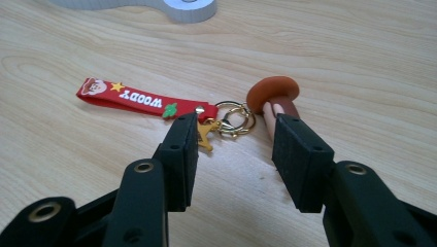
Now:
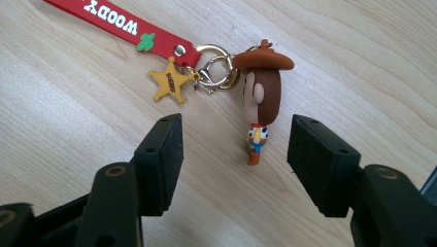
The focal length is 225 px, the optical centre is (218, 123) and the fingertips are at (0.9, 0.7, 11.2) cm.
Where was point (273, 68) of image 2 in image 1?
[283, 93]
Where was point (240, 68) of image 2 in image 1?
[254, 107]
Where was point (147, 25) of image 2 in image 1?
[169, 98]
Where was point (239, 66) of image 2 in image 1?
[253, 102]
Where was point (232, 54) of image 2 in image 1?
[244, 103]
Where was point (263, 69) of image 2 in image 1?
[275, 96]
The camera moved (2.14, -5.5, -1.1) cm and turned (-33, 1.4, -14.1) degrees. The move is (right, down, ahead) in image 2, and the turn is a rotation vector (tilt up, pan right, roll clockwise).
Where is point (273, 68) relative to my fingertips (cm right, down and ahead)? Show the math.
Same point in image 1: (283, 93)
Lens distortion: small
Without the rotation = (283, 93) rotated by (33, -1.4, 14.1) degrees = (319, -43)
Parallax in y = -43 - 68 = -111 px
Pixels from centre = -43 - 123 = -166 px
Depth = (focal length × move down - pixels from centre × move ahead) / parallax = (225 × (-5.5) - (-166) × (-1.1)) / (-111) = (-1237.5 - 182.6) / (-111) = -1420.1 / (-111) = 12.8 cm
Right of the camera = (x - centre x) × depth / focal length = (273 - 218) × 12.8 / 225 = 3.1 cm
Down from the camera = (y - centre y) × depth / focal length = (68 - 123) × 12.8 / 225 = -3.1 cm
Offset = (right, down, depth) - fingertips = (3.1, -3.1, 12.8) - (0.9, 0.7, 11.2) = (2.2, -3.8, 1.6) cm
Between the fingers? no
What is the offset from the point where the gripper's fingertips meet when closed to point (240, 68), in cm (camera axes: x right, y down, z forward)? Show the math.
Same point in image 1: (254, 107)
Lens distortion: small
Without the rotation = (254, 107) rotated by (33, -1.4, 14.1) degrees = (278, -32)
Parallax in y = -32 - 68 = -100 px
Pixels from centre = -32 - 123 = -155 px
Depth = (focal length × move down - pixels from centre × move ahead) / parallax = (225 × (-5.5) - (-155) × (-1.1)) / (-100) = (-1237.5 - 170.5) / (-100) = -1408 / (-100) = 14.1 cm
Right of the camera = (x - centre x) × depth / focal length = (240 - 218) × 14.1 / 225 = 1.4 cm
Down from the camera = (y - centre y) × depth / focal length = (68 - 123) × 14.1 / 225 = -3.4 cm
Offset = (right, down, depth) - fingertips = (1.4, -3.4, 14.1) - (0.9, 0.7, 11.2) = (0.5, -4.1, 2.9) cm
Between the fingers? no
